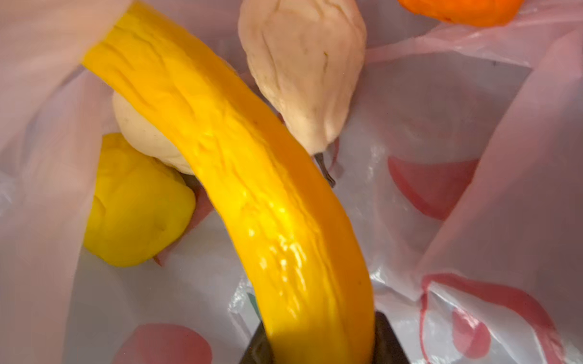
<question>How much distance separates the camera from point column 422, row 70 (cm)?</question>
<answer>17.0</answer>
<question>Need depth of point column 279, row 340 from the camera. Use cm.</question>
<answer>7.4</answer>
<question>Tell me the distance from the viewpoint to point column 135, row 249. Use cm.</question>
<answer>20.5</answer>
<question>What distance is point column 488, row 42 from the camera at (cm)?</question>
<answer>15.6</answer>
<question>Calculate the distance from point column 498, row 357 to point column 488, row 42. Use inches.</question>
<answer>5.6</answer>
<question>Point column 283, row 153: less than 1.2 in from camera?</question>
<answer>No.</answer>
